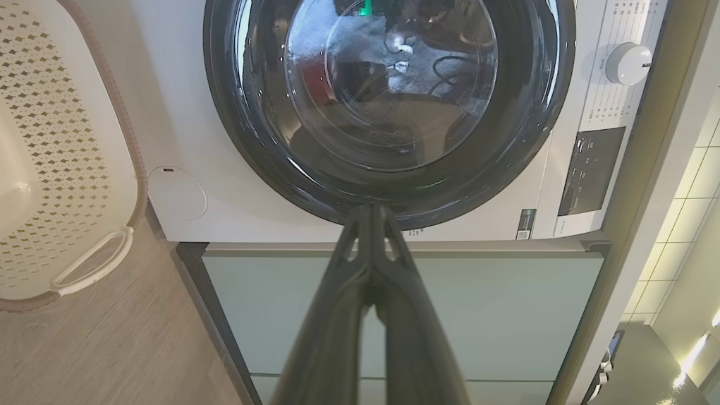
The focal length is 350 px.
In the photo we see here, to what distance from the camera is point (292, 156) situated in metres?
0.519

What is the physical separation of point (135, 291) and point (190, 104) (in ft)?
1.225

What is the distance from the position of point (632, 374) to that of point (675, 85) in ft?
4.496

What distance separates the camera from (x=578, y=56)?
0.426 metres

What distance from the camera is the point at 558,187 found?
541 millimetres

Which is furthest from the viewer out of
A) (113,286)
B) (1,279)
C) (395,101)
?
(113,286)

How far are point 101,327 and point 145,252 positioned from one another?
145 mm

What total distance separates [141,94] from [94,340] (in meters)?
0.403

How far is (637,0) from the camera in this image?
0.384 meters

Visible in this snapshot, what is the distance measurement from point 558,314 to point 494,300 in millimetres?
149

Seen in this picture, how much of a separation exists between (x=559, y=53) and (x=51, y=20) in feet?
1.934

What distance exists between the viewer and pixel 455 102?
491 millimetres

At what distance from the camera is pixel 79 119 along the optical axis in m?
0.435

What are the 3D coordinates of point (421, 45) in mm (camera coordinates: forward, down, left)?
(465, -220, -85)

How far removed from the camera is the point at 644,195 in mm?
536

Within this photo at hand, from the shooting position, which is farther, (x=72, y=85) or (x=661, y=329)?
(x=661, y=329)

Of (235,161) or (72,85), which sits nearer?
(72,85)

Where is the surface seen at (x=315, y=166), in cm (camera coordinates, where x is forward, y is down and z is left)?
(52.7, -5.5, 6.8)

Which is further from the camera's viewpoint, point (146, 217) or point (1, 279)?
point (146, 217)

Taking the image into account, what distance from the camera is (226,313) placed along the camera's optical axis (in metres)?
0.818

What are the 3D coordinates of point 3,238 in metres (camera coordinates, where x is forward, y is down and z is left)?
(0.420, 0.043, 0.426)

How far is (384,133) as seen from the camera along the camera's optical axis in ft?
1.732

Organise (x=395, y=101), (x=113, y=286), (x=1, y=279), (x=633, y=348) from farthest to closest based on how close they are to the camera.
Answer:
(x=633, y=348)
(x=113, y=286)
(x=395, y=101)
(x=1, y=279)
